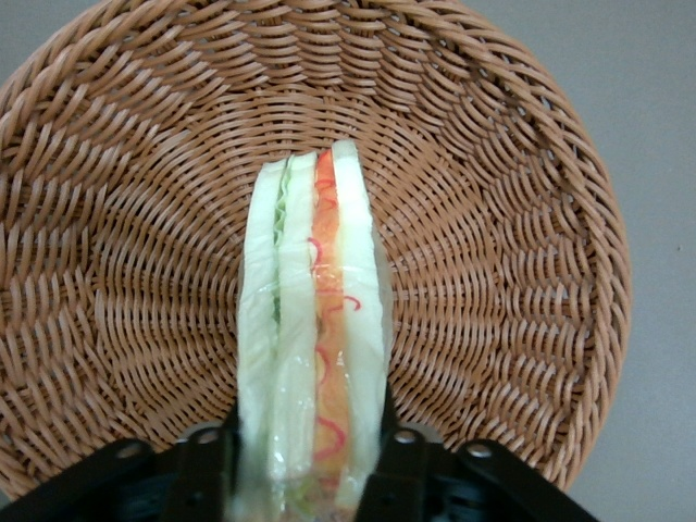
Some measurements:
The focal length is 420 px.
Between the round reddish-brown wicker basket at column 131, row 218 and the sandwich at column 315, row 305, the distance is 128 millimetres.
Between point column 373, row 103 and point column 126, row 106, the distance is 115 millimetres.
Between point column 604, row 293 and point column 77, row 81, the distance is 239 millimetres.
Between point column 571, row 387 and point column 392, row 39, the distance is 174 millimetres.
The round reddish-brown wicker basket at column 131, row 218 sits 212 millimetres from the camera.
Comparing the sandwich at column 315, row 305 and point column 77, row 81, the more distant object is point column 77, row 81.
